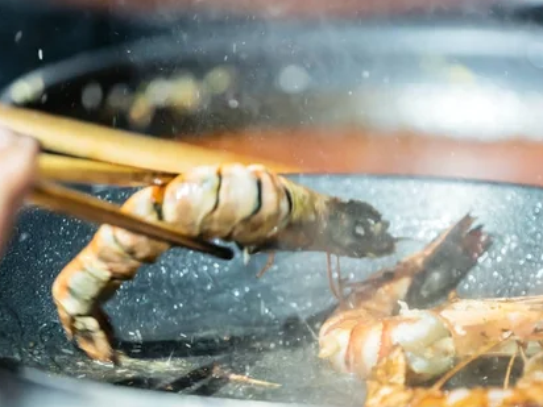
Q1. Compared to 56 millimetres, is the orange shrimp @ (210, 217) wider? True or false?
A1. false

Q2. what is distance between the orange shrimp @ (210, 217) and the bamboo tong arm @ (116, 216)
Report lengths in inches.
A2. I get 2.5 inches.

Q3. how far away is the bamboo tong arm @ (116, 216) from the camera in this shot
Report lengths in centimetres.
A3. 46.4 centimetres from the camera.

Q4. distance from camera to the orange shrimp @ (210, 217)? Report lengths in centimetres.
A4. Maybe 52.3 centimetres.

